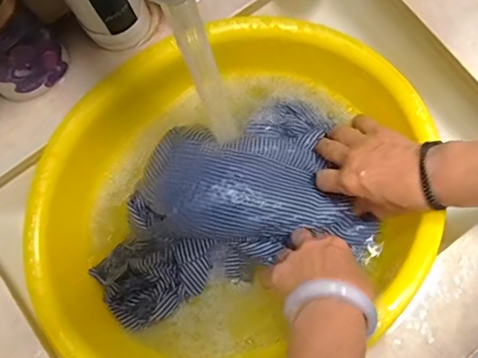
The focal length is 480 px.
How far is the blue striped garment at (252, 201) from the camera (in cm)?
47.9
